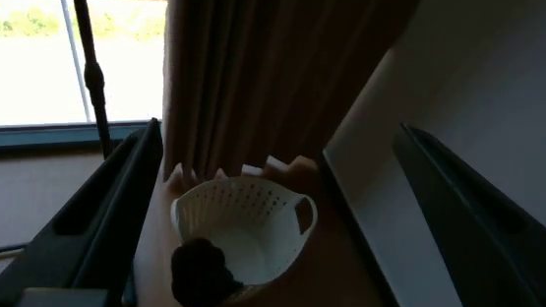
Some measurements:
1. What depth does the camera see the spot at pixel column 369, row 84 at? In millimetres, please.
1263 millimetres
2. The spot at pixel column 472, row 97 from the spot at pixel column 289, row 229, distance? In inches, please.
26.9 inches
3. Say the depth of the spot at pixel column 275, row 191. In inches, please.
45.5 inches
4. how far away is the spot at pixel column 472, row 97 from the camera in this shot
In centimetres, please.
94.7 centimetres
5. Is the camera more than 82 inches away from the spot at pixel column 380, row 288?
Nope
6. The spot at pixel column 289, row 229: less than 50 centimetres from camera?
Nope
